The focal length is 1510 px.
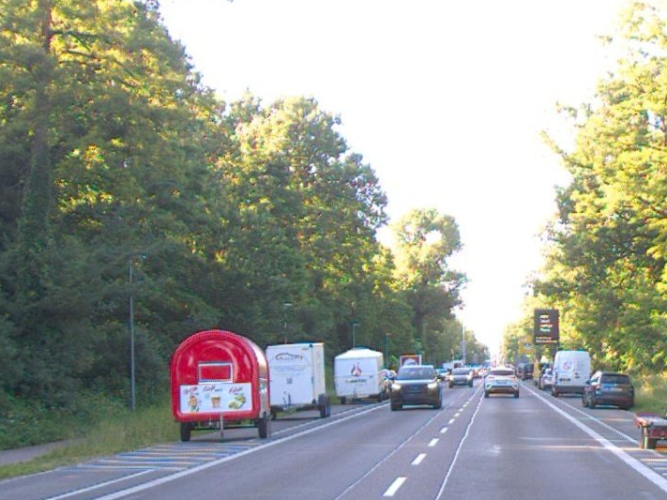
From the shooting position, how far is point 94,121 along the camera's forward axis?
160 ft

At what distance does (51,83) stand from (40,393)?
8031 millimetres

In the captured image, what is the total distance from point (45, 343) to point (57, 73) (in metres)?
7.58

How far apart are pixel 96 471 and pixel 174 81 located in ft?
62.2

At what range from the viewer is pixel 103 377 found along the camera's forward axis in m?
55.0

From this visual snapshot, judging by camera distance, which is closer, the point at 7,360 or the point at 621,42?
the point at 7,360

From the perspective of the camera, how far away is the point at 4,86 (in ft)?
142

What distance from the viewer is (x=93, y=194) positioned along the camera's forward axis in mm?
54993

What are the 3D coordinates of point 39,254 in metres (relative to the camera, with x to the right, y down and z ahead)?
(-8.09, 0.17, 43.77)

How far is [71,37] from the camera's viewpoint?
43607 millimetres

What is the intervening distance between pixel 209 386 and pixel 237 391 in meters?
0.65

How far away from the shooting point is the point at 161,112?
43626 mm

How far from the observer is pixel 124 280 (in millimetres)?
52604

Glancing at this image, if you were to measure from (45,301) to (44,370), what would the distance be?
2.10 meters

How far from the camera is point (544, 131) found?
2752 inches

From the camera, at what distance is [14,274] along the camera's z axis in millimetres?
46532

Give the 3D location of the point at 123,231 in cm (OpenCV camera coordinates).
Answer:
(-628, -51, 4719)

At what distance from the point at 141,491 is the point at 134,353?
34916mm

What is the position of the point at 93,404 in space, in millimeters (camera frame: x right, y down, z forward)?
(-7232, 4506, 47185)
